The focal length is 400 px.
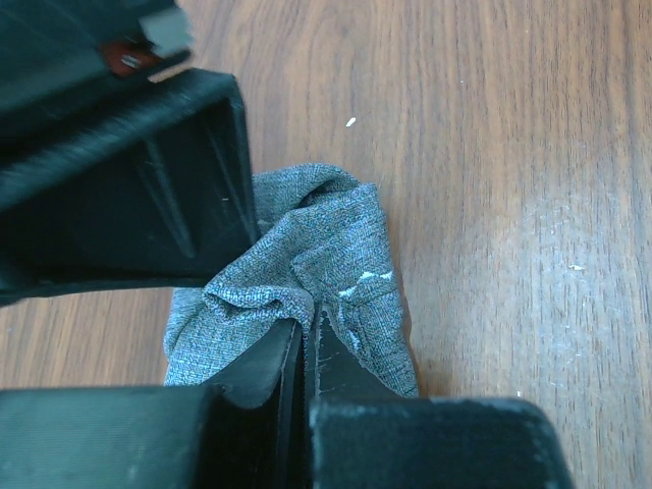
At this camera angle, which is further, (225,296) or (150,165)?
(225,296)

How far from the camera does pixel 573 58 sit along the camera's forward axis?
0.525 feet

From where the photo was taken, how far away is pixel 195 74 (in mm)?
93

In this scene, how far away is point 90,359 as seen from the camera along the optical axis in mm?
199

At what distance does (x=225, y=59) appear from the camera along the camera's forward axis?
0.222 m

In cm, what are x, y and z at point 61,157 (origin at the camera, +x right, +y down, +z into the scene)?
(-5.1, -1.7, 7.3)

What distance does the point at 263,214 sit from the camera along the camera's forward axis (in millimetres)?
160

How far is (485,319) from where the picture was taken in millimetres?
146

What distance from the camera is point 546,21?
0.168m

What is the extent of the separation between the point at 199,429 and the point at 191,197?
8.8 cm

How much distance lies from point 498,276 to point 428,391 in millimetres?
50

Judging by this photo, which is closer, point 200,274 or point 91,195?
point 91,195

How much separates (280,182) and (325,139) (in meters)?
0.042

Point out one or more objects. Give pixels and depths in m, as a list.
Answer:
- dark grey napkin (315, 245): 0.156 m

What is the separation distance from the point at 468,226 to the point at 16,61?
0.141 meters

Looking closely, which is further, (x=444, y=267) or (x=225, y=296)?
(x=444, y=267)

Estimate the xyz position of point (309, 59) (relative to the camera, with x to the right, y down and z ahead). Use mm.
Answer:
(-12, -97, 203)

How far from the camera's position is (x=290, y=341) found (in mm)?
103
